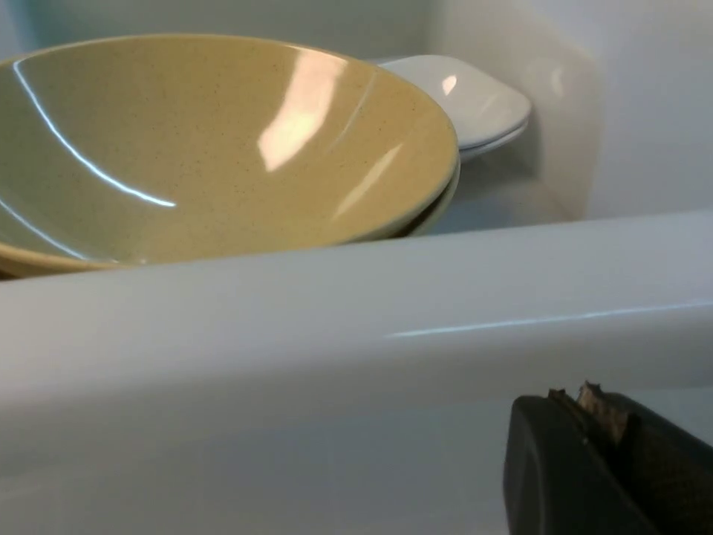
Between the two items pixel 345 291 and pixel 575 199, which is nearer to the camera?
pixel 345 291

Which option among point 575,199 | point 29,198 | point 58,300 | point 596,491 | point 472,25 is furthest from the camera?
point 472,25

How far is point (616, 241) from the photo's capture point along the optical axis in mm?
139

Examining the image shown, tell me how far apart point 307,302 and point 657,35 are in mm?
267

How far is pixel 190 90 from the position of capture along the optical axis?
36.2cm

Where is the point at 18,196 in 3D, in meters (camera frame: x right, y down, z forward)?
(-0.154, -0.032, 0.299)

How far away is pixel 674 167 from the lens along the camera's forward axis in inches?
12.19

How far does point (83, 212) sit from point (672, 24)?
286 millimetres

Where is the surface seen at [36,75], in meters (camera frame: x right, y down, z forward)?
(-0.158, -0.095, 0.324)

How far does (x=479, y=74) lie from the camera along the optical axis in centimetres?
47.3

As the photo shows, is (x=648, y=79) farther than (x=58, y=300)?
Yes

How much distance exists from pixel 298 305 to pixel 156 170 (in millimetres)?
251

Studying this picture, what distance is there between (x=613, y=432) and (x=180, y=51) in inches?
12.73

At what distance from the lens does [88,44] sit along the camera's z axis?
342mm

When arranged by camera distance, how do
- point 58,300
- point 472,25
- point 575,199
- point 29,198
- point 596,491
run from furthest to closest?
1. point 472,25
2. point 575,199
3. point 29,198
4. point 58,300
5. point 596,491

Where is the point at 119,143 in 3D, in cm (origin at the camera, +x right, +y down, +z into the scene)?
(-12.5, -6.5, 34.7)

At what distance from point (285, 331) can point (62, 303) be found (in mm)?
43

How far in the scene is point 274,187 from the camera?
349 mm

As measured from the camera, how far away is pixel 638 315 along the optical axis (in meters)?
0.131

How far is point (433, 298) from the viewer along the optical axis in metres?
0.129

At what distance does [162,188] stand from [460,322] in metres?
0.260

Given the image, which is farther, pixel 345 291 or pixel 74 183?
pixel 74 183

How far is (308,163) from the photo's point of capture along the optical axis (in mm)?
346
